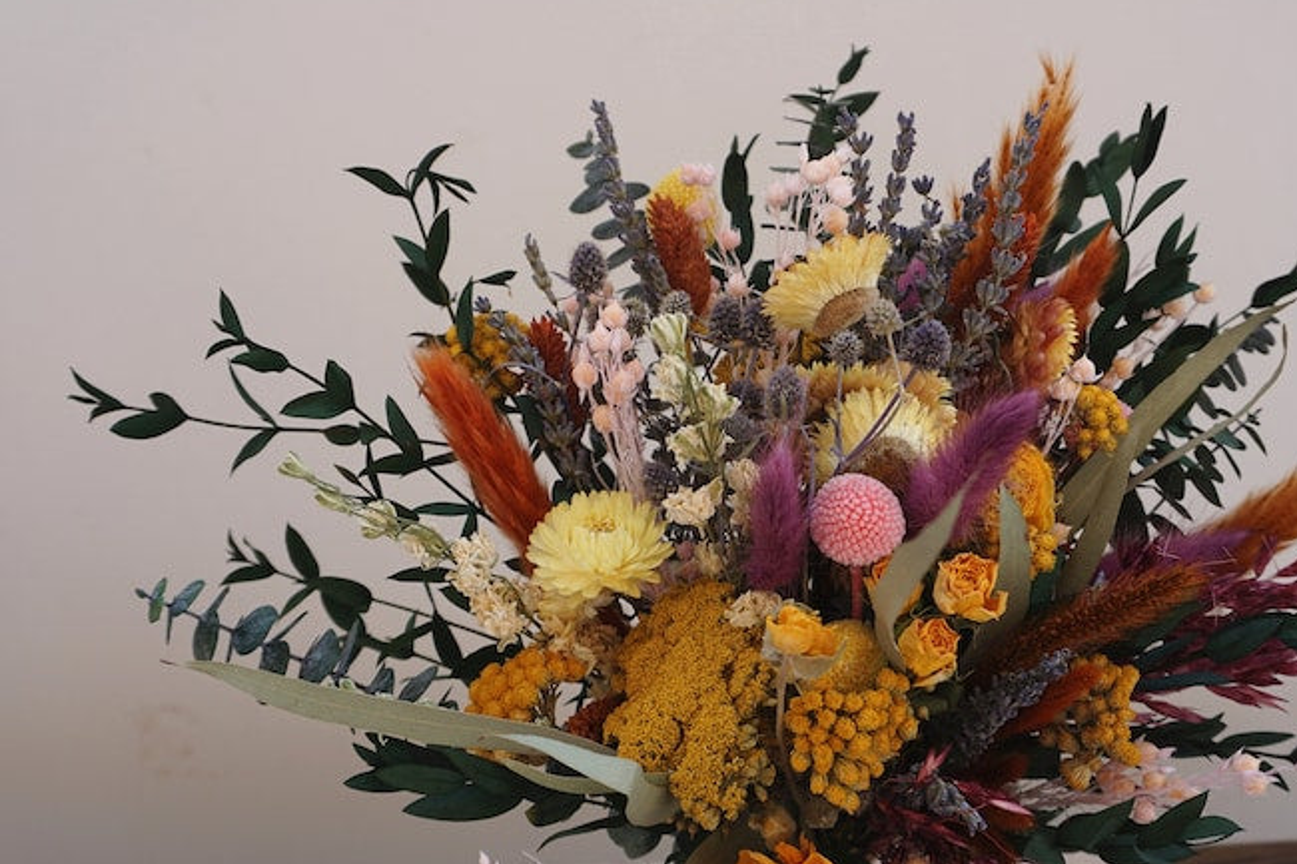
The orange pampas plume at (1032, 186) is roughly 2.1 cm across.
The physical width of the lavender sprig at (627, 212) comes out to 0.8 cm.
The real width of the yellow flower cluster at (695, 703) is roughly 5.1 cm.
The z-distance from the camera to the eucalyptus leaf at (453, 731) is 51.3 cm.
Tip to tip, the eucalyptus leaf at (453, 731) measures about 14.5 cm.
